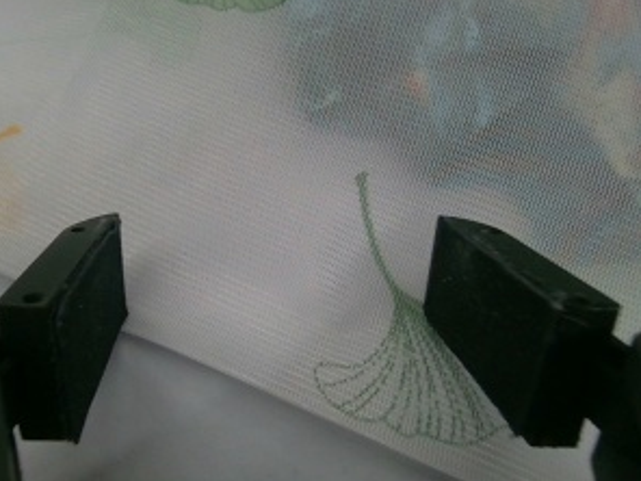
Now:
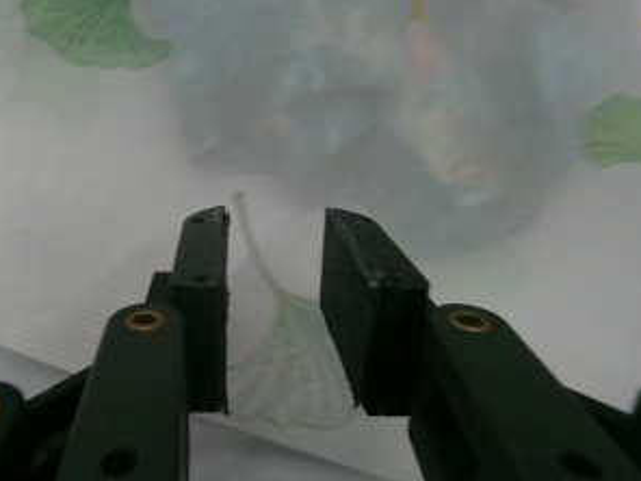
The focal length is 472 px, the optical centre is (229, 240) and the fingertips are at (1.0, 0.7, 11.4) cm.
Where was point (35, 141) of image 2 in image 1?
[130, 84]
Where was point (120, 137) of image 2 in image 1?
[225, 84]
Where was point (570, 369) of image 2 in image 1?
out of view
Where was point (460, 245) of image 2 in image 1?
[640, 250]
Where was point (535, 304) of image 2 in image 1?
out of view
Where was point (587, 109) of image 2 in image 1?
out of view
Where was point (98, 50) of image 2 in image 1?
out of view
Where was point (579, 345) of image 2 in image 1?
out of view
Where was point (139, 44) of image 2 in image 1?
out of view
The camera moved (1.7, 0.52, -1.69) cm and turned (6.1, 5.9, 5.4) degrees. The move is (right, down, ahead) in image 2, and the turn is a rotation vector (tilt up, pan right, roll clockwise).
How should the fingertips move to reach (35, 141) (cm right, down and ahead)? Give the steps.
Match in image 1: (130, 84)
Lens distortion: small
Corrected for the turn = (130, 84) rotated by (-6.1, -5.9, -5.4) degrees = (69, 147)
Shift in x = 69 - 35 = 34 px
Pixels from centre = 69 - 229 = -160 px
Depth = (focal length × move right - pixels from centre × move ahead) / shift = (472 × 1.7 - (-160) × (-1.69)) / 34 = (802.4 - 270.4) / 34 = 532 / 34 = 15.6 cm
Right of the camera = (x - centre x) × depth / focal length = (35 - 229) × 15.6 / 472 = -6.4 cm
Down from the camera = (y - centre y) × depth / focal length = (141 - 240) × 15.6 / 472 = -3.3 cm
Offset = (right, down, depth) - fingertips = (-6.4, -3.3, 15.6) - (1.0, 0.7, 11.4) = (-7.4, -4.0, 4.2) cm
Would the fingertips close on that exact spot? no
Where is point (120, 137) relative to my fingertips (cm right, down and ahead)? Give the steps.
Match in image 1: (225, 84)
Lens distortion: small
Corrected for the turn = (225, 84) rotated by (-6.1, -5.9, -5.4) degrees = (165, 140)
Shift in x = 165 - 120 = 45 px
Pixels from centre = 165 - 229 = -64 px
Depth = (focal length × move right - pixels from centre × move ahead) / shift = (472 × 1.7 - (-64) × (-1.69)) / 45 = (802.4 - 108.16) / 45 = 694.24 / 45 = 15.4 cm
Right of the camera = (x - centre x) × depth / focal length = (120 - 229) × 15.4 / 472 = -3.6 cm
Down from the camera = (y - centre y) × depth / focal length = (137 - 240) × 15.4 / 472 = -3.4 cm
Offset = (right, down, depth) - fingertips = (-3.6, -3.4, 15.4) - (1.0, 0.7, 11.4) = (-4.6, -4.1, 4.0) cm
Would the fingertips close on that exact spot? no
